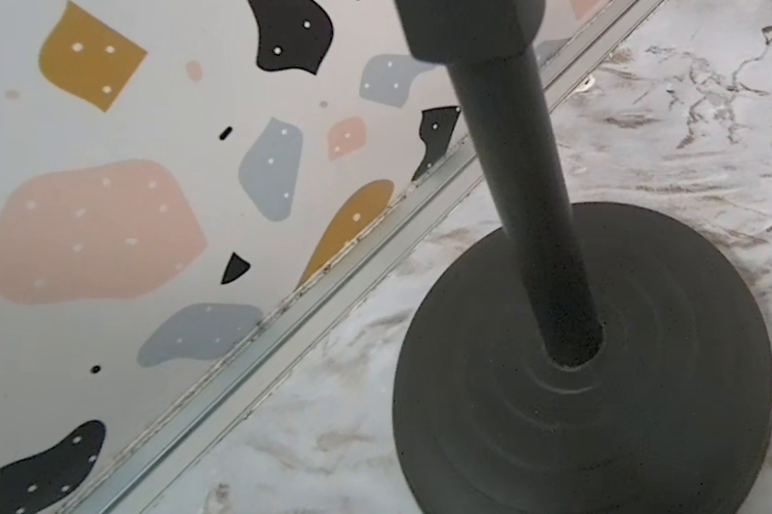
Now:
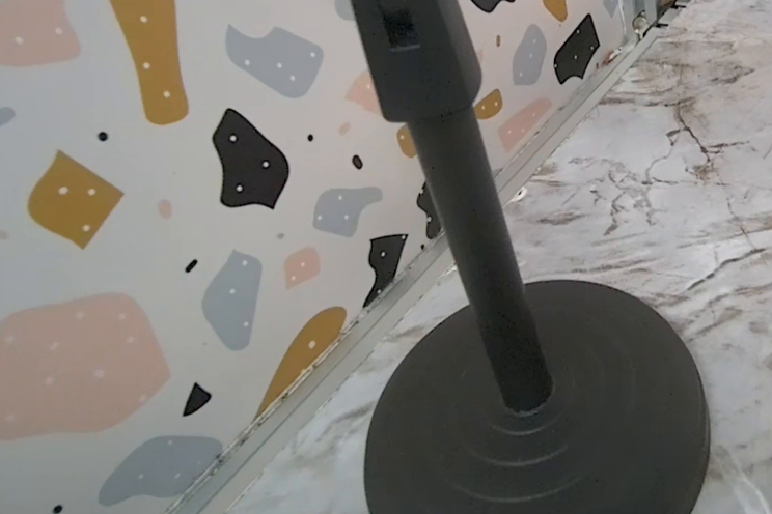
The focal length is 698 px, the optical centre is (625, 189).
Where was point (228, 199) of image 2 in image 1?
[265, 62]
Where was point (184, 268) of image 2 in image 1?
[217, 136]
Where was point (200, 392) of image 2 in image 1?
[239, 261]
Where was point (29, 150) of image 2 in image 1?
[35, 1]
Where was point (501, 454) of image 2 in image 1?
[540, 406]
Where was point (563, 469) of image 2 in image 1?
[606, 437]
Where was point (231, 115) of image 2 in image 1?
out of view
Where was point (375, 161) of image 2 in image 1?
hidden
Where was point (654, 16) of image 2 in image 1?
out of view
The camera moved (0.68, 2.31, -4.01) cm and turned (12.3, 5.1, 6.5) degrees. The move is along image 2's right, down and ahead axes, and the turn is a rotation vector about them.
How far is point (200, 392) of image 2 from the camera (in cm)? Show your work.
Match in image 1: (239, 261)
Lens distortion: small, but non-square pixels can throw off triangulation
Depth by eye ≈ 28.7 cm
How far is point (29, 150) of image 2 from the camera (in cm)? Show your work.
Match in image 1: (35, 1)
Lens distortion: small, but non-square pixels can throw off triangulation
Depth by eye ≈ 22.5 cm
